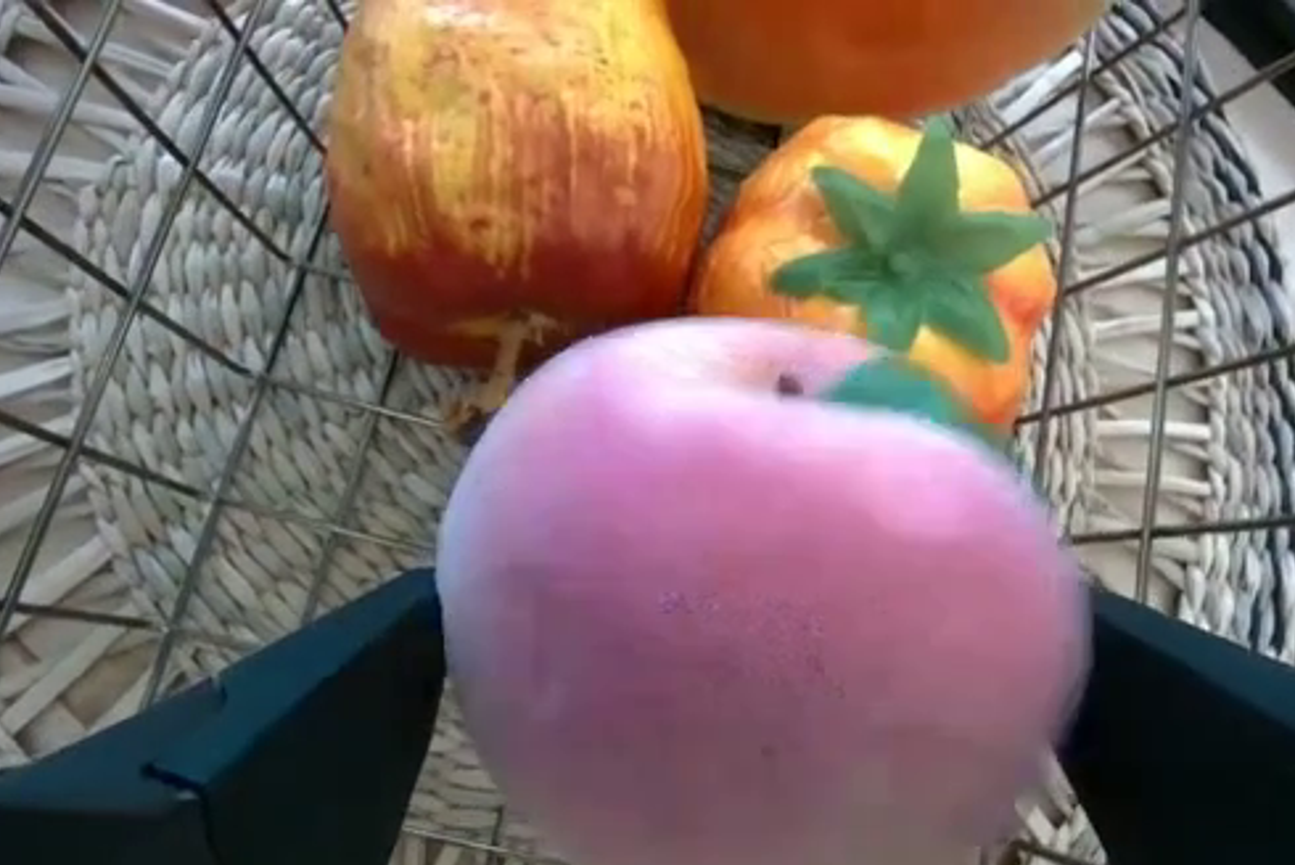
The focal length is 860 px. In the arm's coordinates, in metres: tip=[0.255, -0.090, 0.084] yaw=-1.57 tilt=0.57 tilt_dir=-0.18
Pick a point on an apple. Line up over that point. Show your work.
Apple: pixel (762, 580)
Where the gripper would land: (756, 623)
Error right in the picture ≈ -0.007 m
Error up in the picture ≈ 0.002 m
Picture right, in the arm's axes = (cos(yaw), sin(yaw)) = (cos(-1.57), sin(-1.57)) = (0.001, -1.000)
Picture up, in the arm's axes = (-sin(yaw), cos(yaw)) = (1.000, 0.001)
Move = error right × picture right + error up × picture up = -0.007 × (0.001, -1.000) + 0.002 × (1.000, 0.001) = (0.002, 0.007) m
Target = tip + move = (0.255, -0.090) + (0.002, 0.007) = (0.257, -0.083) m
Distance to move = √(0.002² + 0.007²) = 0.007 m
Lined up already (within 0.02 m)? 0.007 < 0.02, so yes
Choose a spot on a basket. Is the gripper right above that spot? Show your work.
Basket: pixel (175, 366)
Where the gripper would land: (756, 623)
Error right in the picture ≈ -0.113 m
Error up in the picture ≈ 0.057 m
Picture right, in the arm's axes = (cos(yaw), sin(yaw)) = (cos(-1.57), sin(-1.57)) = (0.001, -1.000)
Picture up, in the arm's axes = (-sin(yaw), cos(yaw)) = (1.000, 0.001)
Move = error right × picture right + error up × picture up = -0.113 × (0.001, -1.000) + 0.057 × (1.000, 0.001) = (0.057, 0.113) m
Target = tip + move = (0.255, -0.090) + (0.057, 0.113) = (0.312, 0.023) m
Distance to move = √(0.057² + 0.113²) = 0.127 m
Lined up (within 0.02 m)? 0.127 ≥ 0.02, so no
